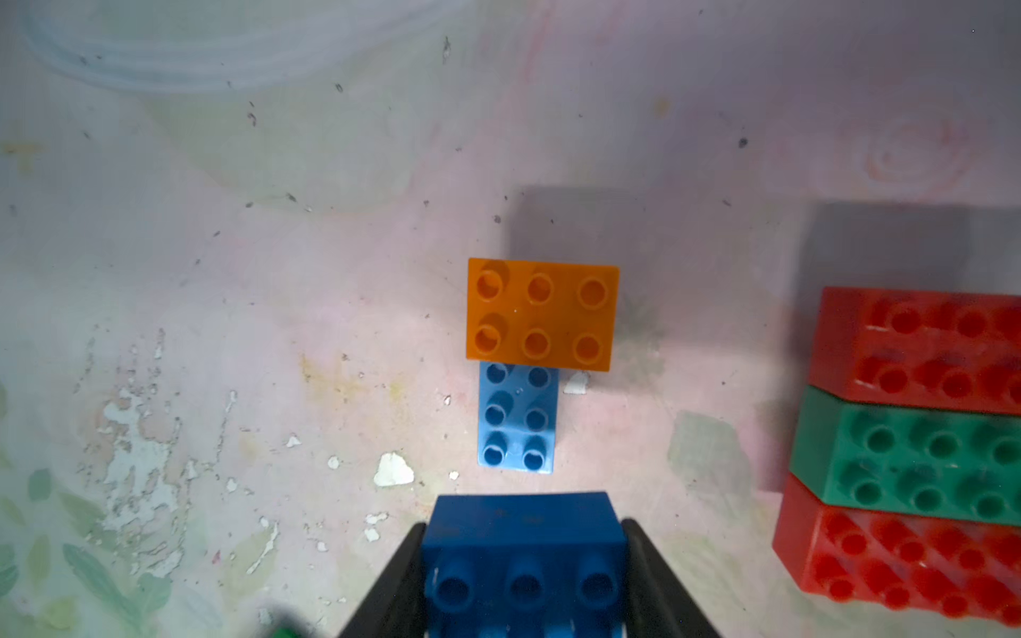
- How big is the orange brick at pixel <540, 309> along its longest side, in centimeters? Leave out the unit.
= 4.7
